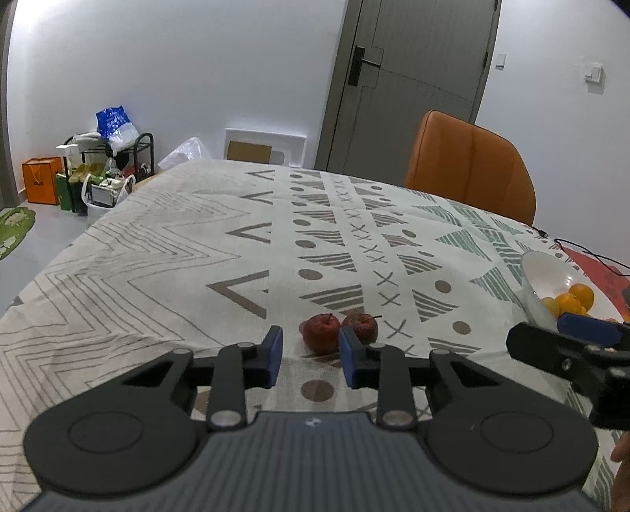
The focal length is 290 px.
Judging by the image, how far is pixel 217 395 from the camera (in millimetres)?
68

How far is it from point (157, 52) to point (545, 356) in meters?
1.922

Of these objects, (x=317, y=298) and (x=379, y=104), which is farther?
(x=379, y=104)

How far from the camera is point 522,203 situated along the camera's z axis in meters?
0.698

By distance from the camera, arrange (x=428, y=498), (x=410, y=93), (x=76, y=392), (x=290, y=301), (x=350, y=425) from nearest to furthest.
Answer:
(x=428, y=498)
(x=350, y=425)
(x=76, y=392)
(x=290, y=301)
(x=410, y=93)

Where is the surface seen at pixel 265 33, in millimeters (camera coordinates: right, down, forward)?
(-251, -1215, 1181)

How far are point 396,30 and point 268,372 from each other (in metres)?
1.738

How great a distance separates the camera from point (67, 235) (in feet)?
4.253

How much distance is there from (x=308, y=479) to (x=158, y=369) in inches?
2.40

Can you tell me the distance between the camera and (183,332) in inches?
6.52

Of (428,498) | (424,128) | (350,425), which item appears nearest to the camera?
(428,498)

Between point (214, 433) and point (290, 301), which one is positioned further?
point (290, 301)

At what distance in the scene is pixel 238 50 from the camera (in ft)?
4.027

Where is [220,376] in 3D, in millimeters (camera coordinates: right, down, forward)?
(-27, 33, 77)

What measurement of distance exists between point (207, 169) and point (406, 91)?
4.702 feet

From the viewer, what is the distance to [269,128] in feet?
4.920

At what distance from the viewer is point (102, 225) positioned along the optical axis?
23.9cm

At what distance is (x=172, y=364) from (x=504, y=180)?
92.3 centimetres

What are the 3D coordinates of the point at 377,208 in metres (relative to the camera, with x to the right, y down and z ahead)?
(0.084, -0.071, 0.370)

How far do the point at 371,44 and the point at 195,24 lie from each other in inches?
38.43

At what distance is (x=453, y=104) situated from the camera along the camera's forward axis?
1.389 metres

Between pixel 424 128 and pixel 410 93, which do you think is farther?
pixel 410 93

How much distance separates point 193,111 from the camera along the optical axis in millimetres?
1408
